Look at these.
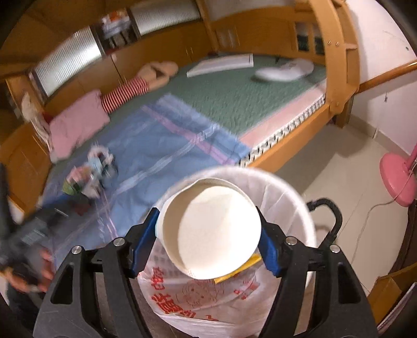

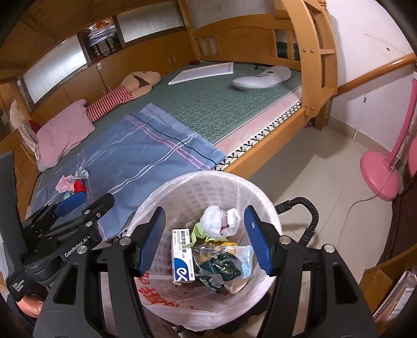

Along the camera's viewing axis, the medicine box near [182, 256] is 31 centimeters out.
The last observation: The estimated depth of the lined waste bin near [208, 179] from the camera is 32 centimeters.
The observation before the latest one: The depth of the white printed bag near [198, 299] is 23 centimeters.
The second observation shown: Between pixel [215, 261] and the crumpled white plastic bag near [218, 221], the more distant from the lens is the crumpled white plastic bag near [218, 221].
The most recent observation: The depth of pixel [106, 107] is 103 centimeters.
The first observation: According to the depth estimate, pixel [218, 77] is 84 centimeters from the camera.
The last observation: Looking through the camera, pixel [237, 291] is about 27 centimeters away.
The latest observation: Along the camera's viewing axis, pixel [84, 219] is 11 centimeters out.
